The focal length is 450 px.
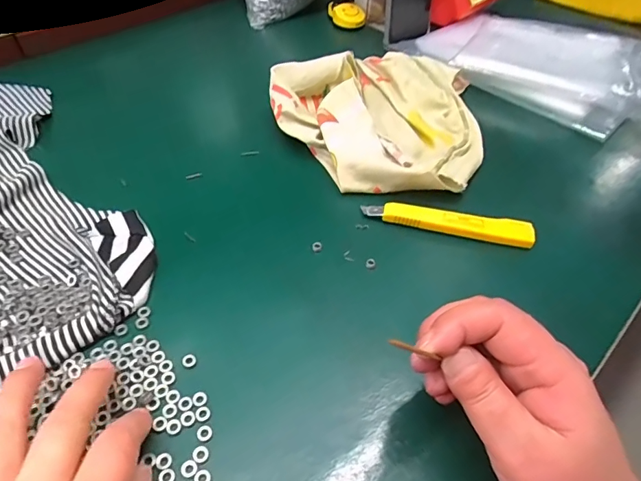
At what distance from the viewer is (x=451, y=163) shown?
0.39 meters

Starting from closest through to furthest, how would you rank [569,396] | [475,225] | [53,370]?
[569,396], [53,370], [475,225]

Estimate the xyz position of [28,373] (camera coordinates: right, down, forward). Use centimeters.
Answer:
(-14.1, 6.4, 21.8)

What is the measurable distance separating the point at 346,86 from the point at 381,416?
28.6cm

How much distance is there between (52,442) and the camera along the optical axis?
7.50 inches

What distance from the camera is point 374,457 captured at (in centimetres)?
23.7

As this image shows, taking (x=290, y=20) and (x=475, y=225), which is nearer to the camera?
(x=475, y=225)

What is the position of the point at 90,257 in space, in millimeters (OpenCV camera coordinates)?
(-158, 12, 310)

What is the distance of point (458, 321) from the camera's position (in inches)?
7.94

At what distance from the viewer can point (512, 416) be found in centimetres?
19.4

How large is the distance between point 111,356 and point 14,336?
5.8cm

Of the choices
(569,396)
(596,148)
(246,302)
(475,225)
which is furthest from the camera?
(596,148)

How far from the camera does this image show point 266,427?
248 mm

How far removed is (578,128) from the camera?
17.59 inches

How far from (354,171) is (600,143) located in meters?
0.26

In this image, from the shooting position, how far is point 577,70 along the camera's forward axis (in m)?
0.51

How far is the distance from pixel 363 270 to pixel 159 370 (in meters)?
0.15

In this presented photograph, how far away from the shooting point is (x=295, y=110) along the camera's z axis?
0.41 meters

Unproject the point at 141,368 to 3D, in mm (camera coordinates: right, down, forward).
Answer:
(-105, 75, 264)

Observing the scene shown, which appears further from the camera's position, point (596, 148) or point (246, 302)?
point (596, 148)

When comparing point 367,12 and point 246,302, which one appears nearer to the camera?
point 246,302

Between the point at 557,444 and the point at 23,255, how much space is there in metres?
0.34

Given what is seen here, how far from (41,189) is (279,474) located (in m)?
0.29
